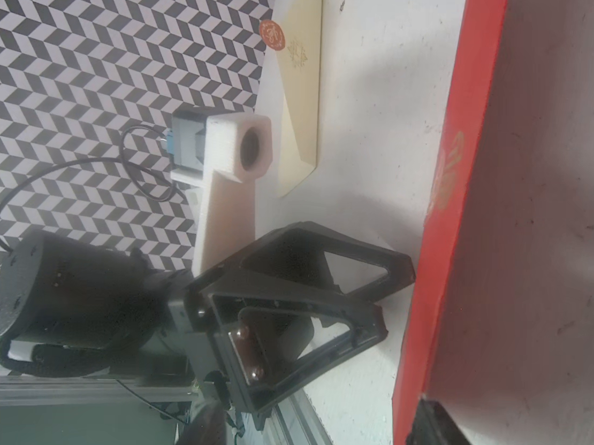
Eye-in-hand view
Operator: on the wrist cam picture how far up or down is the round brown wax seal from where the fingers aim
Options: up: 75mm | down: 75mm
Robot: up: 75mm
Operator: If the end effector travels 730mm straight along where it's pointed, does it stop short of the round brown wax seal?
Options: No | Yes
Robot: No
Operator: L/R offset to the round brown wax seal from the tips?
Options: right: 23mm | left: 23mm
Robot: left: 23mm
